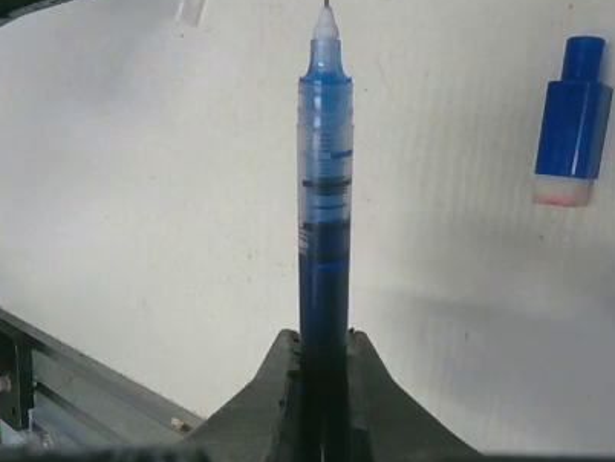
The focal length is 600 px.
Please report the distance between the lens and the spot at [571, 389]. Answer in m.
About 0.155 metres.
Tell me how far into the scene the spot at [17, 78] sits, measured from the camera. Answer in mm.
About 374 millimetres.
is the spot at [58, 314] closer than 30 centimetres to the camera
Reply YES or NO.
NO.
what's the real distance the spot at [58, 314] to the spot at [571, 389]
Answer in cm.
About 30.3 centimetres.
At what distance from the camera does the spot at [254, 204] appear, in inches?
About 9.3 inches.
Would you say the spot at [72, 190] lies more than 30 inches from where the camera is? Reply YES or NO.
NO.
